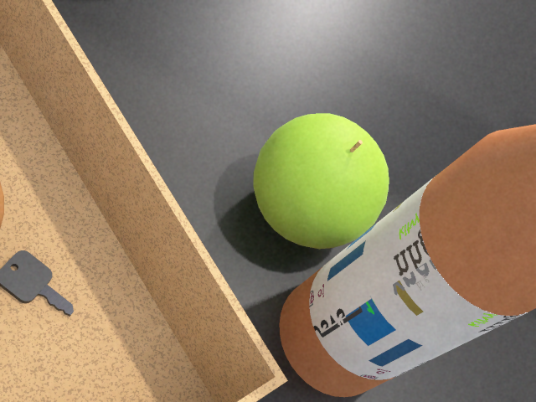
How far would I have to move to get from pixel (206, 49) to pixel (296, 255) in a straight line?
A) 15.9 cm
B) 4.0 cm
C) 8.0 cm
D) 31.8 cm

A

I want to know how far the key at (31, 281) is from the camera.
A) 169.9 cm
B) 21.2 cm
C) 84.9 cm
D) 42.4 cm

D

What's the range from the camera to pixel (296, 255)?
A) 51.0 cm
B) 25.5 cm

A

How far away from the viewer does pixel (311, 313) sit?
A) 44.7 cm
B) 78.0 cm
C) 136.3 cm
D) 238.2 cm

A

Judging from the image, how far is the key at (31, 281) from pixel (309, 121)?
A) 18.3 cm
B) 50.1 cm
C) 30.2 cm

A

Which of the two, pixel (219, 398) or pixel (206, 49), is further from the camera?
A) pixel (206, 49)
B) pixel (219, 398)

A

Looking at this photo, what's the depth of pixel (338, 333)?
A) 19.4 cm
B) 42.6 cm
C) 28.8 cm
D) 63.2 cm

B

